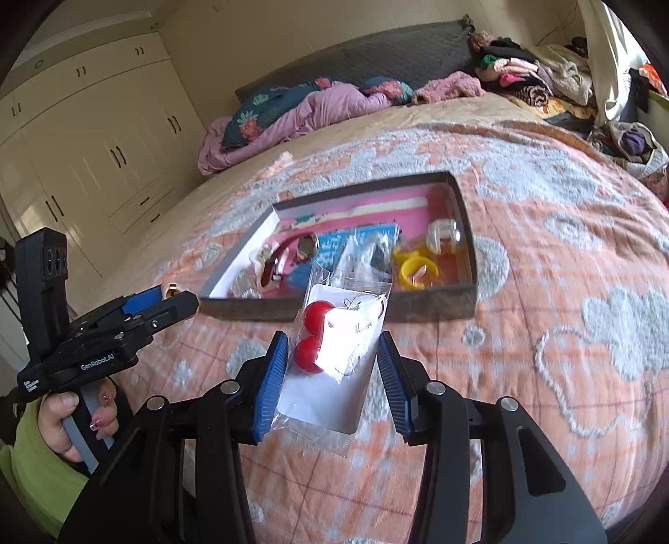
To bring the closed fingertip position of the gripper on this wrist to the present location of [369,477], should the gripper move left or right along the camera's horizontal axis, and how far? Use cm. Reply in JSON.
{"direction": "right", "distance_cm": 2.4}

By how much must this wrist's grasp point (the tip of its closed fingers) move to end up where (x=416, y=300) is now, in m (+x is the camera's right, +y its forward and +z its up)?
(0.063, 0.058, 0.017)

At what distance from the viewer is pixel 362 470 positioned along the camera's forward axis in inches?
5.39

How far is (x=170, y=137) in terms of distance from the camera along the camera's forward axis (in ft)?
6.57

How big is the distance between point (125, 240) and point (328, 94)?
197.9 centimetres

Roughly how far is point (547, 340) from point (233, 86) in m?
2.94

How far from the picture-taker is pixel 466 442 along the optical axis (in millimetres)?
49

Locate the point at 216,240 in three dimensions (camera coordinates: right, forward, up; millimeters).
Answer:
(-232, 477, 70)

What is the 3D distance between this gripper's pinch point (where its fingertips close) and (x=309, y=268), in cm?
15.0

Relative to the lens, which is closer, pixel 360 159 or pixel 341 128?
pixel 360 159

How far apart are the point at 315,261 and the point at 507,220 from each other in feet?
0.79

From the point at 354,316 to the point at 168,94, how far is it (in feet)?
10.48

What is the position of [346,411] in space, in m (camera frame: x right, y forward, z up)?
(0.006, 0.102, -0.060)

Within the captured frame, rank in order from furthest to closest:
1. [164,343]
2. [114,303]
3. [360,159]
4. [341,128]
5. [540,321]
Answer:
[341,128] → [360,159] → [164,343] → [114,303] → [540,321]

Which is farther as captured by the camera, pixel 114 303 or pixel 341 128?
pixel 341 128

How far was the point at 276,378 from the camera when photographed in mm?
92

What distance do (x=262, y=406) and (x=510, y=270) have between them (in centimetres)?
23.0

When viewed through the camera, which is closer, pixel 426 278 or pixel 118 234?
pixel 426 278

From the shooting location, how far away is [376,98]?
1.23 meters

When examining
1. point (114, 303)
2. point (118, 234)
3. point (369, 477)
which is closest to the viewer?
point (369, 477)

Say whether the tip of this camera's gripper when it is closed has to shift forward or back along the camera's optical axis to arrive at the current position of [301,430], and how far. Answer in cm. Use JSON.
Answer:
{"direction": "forward", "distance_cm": 4.5}

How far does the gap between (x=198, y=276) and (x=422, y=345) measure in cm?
40.0

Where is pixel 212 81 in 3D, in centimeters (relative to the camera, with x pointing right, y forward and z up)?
(-128.3, 194.8, 207.1)

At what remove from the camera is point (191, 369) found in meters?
0.26

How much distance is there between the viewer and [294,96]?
133.8 cm

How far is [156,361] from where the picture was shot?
0.29 meters

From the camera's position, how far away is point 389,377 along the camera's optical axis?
3.69 inches
